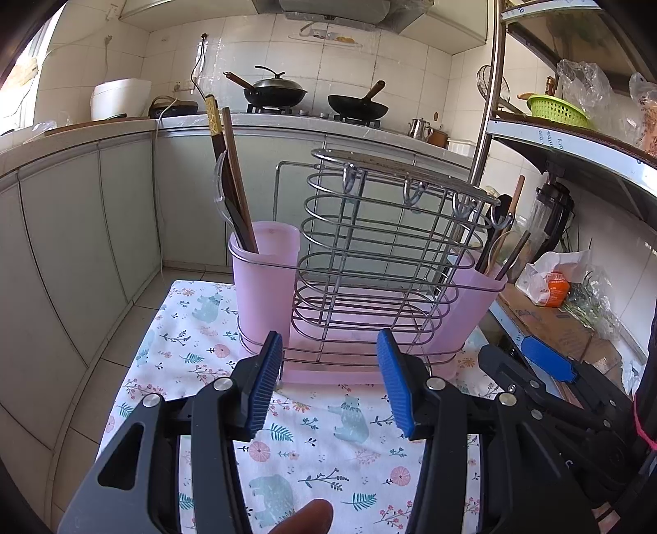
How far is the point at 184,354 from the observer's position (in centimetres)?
26.5

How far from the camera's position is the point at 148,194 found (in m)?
0.886

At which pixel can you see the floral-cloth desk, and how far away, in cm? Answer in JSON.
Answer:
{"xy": [312, 444], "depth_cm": 20.8}

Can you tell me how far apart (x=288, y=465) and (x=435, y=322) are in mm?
221

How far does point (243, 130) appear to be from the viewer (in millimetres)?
863

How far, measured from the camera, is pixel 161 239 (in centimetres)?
106.4

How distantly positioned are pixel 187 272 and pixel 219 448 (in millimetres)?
1335

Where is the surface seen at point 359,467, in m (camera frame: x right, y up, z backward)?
(0.029, -0.191, -0.191)

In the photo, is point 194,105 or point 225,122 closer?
point 225,122

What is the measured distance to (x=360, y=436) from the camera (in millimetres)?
222

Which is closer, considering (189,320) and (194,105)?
(189,320)

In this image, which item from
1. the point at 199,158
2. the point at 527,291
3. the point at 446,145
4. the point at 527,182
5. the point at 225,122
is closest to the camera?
the point at 225,122

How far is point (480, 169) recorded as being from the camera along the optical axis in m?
0.563

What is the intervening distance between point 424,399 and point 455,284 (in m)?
0.195

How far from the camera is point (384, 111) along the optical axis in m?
1.067

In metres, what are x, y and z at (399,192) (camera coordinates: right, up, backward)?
(0.309, 0.348, -1.058)

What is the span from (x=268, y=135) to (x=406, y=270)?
92.4cm

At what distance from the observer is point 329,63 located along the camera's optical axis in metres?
1.147
